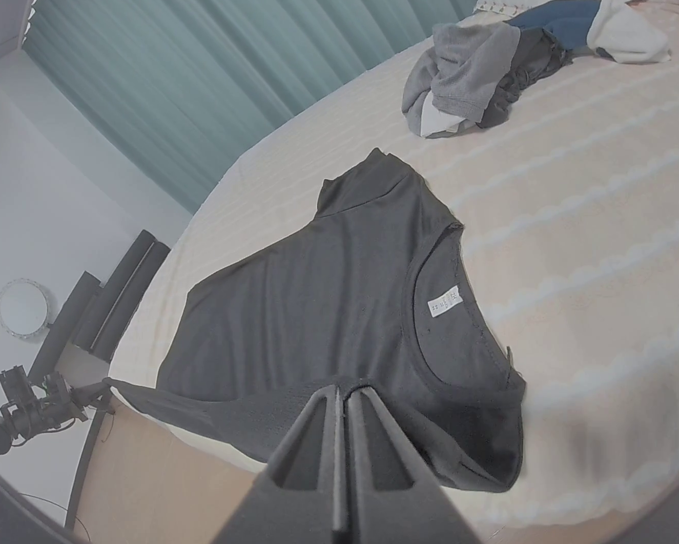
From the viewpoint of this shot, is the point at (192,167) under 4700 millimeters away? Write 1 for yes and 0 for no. 1
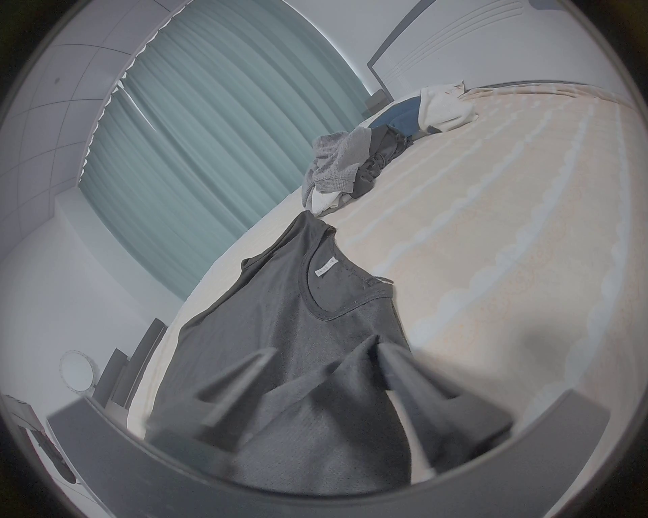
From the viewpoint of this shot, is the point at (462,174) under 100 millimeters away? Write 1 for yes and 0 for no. 0
